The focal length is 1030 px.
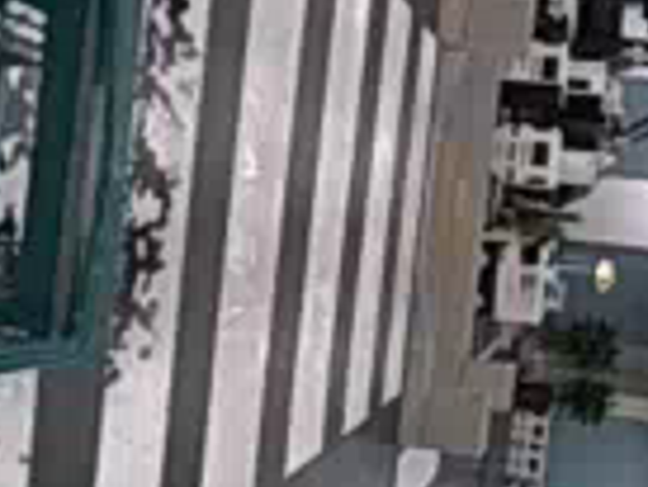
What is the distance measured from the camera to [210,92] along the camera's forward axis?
2978 mm

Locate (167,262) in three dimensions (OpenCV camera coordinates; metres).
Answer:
(-0.428, 0.053, 2.842)

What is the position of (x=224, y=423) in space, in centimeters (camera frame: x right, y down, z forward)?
(-32.6, 59.7, 340.4)

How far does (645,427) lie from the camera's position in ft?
44.371

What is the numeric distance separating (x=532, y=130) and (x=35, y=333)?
28.557 ft

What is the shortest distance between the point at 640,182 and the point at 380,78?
9.257m

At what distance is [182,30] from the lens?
2.737 metres

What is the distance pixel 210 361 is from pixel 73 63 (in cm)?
276.0

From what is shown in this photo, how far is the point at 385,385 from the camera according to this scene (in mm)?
6033

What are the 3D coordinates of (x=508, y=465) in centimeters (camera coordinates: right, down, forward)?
(253.6, 305.3, 1400.0)

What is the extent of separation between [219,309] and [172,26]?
0.965 m

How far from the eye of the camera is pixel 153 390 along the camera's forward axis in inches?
111.90

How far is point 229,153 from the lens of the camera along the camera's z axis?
319.9 centimetres

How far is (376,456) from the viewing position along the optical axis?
5.948 m

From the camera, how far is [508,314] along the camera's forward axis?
9066 millimetres

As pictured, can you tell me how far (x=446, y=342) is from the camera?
6.977m
